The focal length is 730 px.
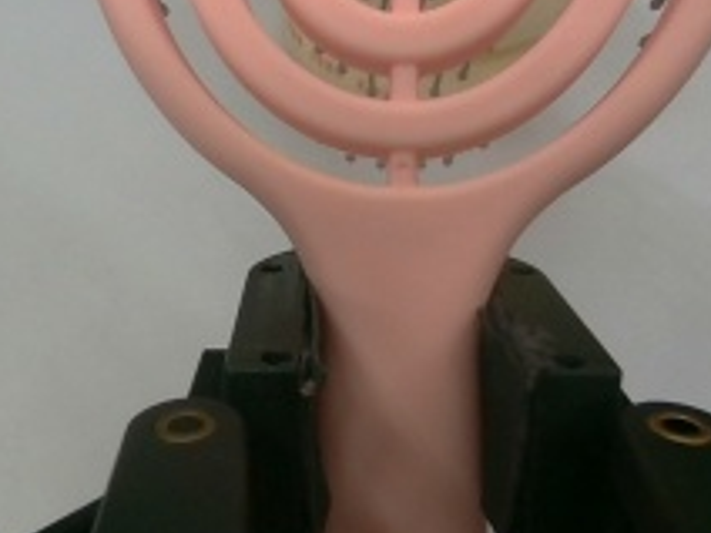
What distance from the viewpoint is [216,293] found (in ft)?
0.70

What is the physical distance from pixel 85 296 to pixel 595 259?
0.16 metres

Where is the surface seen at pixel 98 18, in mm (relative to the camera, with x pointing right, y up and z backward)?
(-97, 94, -271)

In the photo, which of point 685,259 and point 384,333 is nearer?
point 384,333

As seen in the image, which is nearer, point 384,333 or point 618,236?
point 384,333

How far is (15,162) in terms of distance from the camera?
0.23m

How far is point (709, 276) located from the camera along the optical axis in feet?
0.78

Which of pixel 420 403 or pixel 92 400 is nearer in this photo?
pixel 420 403

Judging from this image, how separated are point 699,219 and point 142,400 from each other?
0.19 metres

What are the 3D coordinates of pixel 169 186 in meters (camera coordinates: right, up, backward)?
(-0.060, 0.026, -0.233)

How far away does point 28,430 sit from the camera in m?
0.18

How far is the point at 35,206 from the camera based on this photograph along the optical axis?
0.22 meters

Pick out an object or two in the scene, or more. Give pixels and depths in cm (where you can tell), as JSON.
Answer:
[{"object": "hairbrush", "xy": [414, 209], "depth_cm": 7.1}, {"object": "cream holder", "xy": [481, 1]}]

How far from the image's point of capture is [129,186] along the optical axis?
0.23m

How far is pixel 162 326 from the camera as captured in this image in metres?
0.21

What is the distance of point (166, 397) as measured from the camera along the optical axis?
195mm

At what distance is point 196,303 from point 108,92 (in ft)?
0.30

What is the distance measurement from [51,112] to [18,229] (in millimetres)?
49
